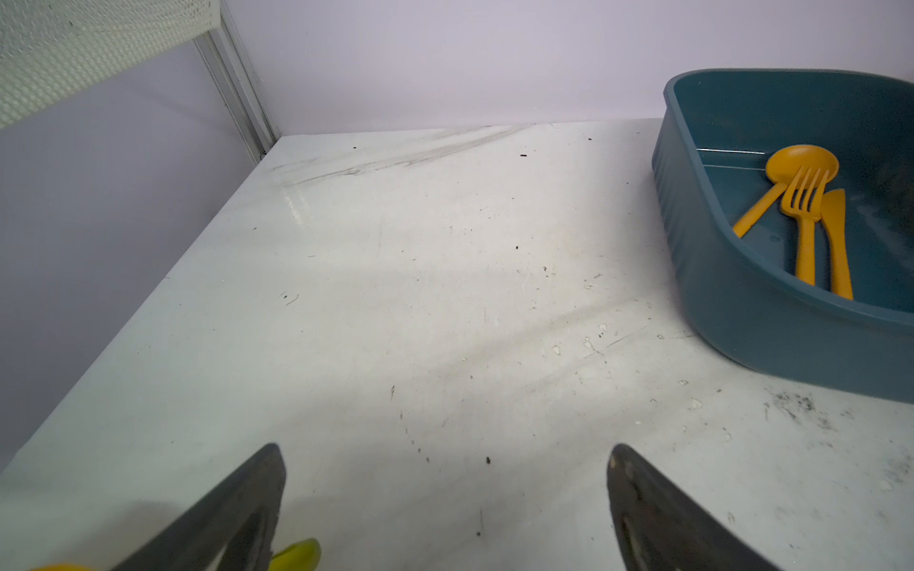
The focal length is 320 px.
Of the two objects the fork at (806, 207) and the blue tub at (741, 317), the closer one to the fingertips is the blue tub.
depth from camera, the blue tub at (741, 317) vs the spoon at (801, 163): closer
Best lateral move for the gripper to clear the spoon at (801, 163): left.
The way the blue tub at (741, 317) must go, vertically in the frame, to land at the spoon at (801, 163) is up.
